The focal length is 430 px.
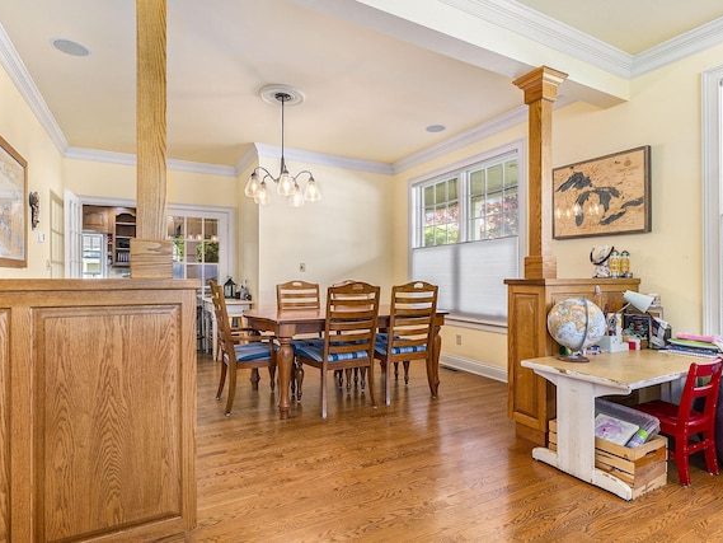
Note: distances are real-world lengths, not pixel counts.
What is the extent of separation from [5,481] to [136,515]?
410mm

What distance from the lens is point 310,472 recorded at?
7.58ft

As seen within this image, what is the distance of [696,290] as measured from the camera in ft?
9.20

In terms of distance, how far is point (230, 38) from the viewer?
282 centimetres

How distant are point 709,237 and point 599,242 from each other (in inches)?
29.6

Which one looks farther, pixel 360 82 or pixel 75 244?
pixel 75 244

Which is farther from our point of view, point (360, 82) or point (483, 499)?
point (360, 82)

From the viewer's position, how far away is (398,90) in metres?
3.63

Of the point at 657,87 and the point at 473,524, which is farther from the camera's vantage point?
the point at 657,87

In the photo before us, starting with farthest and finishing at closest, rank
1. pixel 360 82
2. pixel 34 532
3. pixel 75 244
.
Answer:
pixel 75 244 > pixel 360 82 > pixel 34 532

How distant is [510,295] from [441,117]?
2.19 metres

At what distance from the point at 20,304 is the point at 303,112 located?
325 cm

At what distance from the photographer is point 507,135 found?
4.25 meters

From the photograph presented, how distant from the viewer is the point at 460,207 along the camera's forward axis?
4945 mm

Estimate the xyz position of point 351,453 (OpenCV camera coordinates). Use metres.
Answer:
(-0.06, 1.07, 2.54)

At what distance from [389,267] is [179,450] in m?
4.73

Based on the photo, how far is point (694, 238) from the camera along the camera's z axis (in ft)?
9.24

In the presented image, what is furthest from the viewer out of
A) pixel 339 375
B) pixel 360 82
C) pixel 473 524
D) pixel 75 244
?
pixel 75 244

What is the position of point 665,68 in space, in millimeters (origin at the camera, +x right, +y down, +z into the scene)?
(2129, -1425, 2989)

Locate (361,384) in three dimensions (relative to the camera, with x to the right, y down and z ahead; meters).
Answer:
(0.00, 1.06, 4.04)

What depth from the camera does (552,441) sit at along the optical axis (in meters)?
2.43

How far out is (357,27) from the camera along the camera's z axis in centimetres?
267

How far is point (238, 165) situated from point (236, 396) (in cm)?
344
